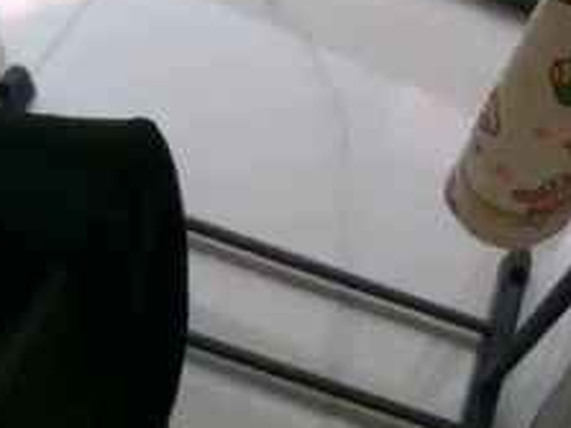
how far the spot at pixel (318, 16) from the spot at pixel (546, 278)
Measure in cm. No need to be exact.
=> ~44 cm.
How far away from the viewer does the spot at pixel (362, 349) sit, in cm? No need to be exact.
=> ~89 cm.
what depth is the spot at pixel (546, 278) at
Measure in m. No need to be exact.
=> ~0.93 m.
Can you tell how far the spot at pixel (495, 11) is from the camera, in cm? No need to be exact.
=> ~109 cm.
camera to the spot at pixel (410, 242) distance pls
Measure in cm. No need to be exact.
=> ~94 cm.
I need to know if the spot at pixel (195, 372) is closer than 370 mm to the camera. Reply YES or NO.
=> NO.
